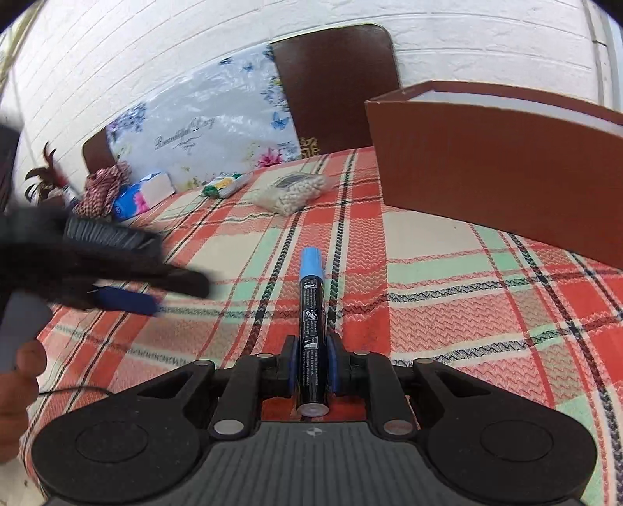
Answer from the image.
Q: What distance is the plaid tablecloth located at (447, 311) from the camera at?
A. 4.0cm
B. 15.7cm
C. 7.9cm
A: B.
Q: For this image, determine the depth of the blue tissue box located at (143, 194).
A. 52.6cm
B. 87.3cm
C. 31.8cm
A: A.
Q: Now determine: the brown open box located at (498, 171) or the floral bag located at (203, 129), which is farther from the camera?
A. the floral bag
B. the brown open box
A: A.
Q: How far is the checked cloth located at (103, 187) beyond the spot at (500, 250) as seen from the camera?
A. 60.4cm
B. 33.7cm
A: B.
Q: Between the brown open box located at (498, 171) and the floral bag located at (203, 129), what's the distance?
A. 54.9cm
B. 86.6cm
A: A.
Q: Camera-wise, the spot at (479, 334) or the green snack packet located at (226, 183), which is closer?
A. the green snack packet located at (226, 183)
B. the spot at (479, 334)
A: B.
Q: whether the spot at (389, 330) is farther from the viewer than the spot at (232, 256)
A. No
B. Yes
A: A.
